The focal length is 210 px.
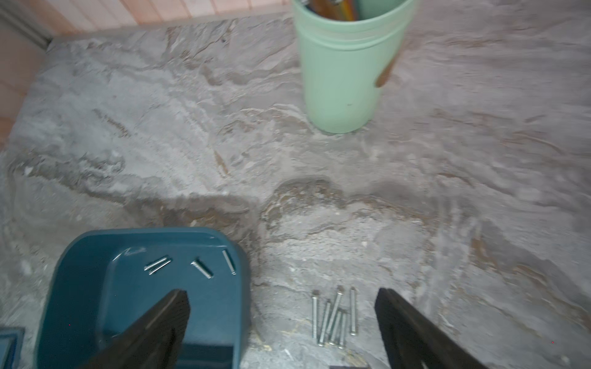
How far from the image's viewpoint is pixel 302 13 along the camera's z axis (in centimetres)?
17.2

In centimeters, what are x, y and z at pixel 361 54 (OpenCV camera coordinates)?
(6.6, -10.2, 17.7)

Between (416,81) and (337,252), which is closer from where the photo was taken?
(337,252)

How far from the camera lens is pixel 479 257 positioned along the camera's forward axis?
233 mm

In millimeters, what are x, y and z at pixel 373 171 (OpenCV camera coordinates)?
(122, -14, 281)

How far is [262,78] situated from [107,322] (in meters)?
0.415

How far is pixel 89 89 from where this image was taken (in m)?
0.440

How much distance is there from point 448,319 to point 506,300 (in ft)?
0.203

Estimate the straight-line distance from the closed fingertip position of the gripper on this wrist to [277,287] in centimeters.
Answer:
18.5

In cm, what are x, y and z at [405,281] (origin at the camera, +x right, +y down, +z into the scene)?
(14.1, 10.8, 24.0)

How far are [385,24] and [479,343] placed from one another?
0.300 m

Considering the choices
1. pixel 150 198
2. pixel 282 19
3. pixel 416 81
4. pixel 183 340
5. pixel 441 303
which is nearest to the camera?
pixel 441 303

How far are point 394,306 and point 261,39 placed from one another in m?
0.428

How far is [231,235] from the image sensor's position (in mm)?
294

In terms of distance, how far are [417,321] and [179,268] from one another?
301mm

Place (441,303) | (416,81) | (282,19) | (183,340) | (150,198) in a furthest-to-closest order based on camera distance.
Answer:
(282,19), (150,198), (416,81), (183,340), (441,303)

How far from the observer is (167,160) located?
35.1 cm

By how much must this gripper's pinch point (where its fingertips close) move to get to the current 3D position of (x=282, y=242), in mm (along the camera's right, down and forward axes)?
(-3, 25, 183)

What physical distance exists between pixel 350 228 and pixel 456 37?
1.033 ft

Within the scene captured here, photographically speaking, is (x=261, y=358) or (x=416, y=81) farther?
(x=416, y=81)

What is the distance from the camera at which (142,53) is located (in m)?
0.437

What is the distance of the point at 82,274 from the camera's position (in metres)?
0.272

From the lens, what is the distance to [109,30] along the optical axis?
1.673 ft

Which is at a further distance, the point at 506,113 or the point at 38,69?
the point at 38,69

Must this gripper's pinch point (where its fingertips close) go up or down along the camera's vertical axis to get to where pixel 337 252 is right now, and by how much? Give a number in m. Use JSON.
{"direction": "down", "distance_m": 0.033}

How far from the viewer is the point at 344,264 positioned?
0.257 metres

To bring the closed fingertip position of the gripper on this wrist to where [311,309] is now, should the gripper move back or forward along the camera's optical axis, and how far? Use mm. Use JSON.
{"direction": "forward", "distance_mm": 155}
